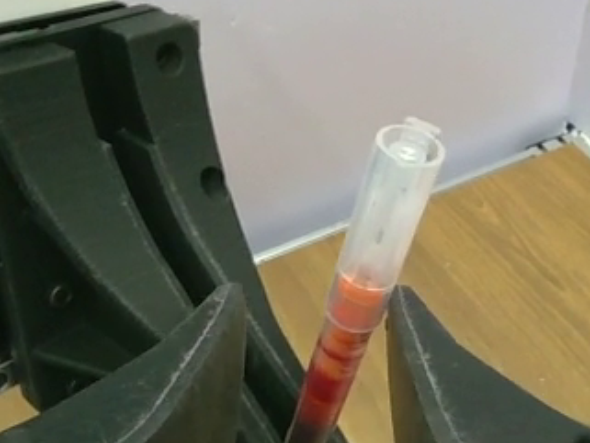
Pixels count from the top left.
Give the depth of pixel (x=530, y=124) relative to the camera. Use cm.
The scene depth at pixel (x=530, y=124) is 88.1 cm.
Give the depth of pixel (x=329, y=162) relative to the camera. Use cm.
The scene depth at pixel (x=329, y=162) is 78.9 cm.
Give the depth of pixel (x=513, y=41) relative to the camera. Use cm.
The scene depth at pixel (x=513, y=41) is 78.1 cm.
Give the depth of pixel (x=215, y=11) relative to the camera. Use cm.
The scene depth at pixel (x=215, y=11) is 62.4 cm.
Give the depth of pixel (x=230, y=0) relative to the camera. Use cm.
The scene depth at pixel (x=230, y=0) is 62.3 cm.
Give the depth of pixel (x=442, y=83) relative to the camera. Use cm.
The scene depth at pixel (x=442, y=83) is 78.1 cm.
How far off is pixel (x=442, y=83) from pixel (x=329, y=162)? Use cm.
The actual distance between pixel (x=329, y=162) and pixel (x=442, y=83) is close to 15.1 cm.
